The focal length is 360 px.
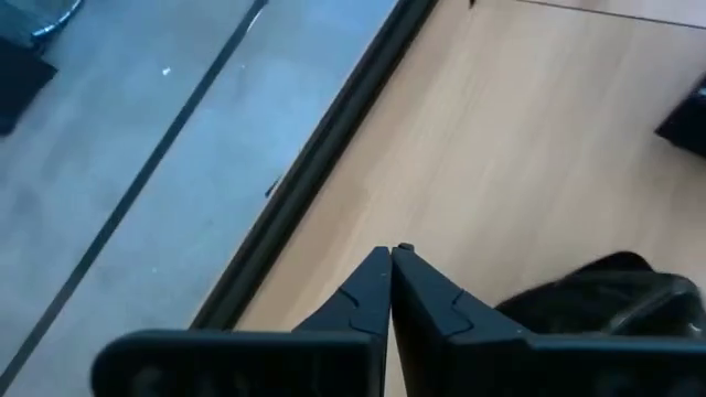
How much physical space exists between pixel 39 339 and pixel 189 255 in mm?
665

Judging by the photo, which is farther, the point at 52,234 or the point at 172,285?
the point at 52,234

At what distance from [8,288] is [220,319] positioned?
165.4cm

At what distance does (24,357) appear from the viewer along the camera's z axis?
118.3 cm

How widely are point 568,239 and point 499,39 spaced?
0.379 ft

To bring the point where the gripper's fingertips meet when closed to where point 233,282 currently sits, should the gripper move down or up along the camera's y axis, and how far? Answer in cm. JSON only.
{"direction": "down", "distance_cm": 3.5}

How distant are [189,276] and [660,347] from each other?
113.7cm

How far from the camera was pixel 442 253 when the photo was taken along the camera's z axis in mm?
184

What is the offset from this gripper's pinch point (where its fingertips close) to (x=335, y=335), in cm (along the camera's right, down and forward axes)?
(-1.2, -0.6, -7.4)

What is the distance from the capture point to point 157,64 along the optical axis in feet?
4.686

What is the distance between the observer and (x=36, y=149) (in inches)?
60.10

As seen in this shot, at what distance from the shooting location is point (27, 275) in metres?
1.321

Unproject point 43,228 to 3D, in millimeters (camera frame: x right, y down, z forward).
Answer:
(-1212, 104, 1367)

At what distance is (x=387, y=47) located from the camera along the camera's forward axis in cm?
24.3

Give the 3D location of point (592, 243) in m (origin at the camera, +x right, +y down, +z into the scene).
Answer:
(0.105, 0.018, 0.157)

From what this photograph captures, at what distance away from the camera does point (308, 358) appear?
34 mm

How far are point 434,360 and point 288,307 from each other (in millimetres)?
166

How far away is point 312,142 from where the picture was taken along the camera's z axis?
246 mm

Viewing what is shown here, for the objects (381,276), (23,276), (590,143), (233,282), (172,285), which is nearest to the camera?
(381,276)

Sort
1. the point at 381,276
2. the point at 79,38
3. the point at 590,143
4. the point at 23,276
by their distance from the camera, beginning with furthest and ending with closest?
1. the point at 79,38
2. the point at 23,276
3. the point at 590,143
4. the point at 381,276

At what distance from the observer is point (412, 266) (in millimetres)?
88

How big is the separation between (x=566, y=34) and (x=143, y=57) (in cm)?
170.2

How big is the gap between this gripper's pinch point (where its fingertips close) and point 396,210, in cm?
9.5

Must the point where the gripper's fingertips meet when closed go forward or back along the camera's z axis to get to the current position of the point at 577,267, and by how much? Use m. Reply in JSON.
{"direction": "forward", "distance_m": 0.048}

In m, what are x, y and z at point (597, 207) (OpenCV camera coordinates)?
(0.109, 0.003, 0.160)

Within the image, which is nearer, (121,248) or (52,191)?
(121,248)

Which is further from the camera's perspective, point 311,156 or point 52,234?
point 52,234
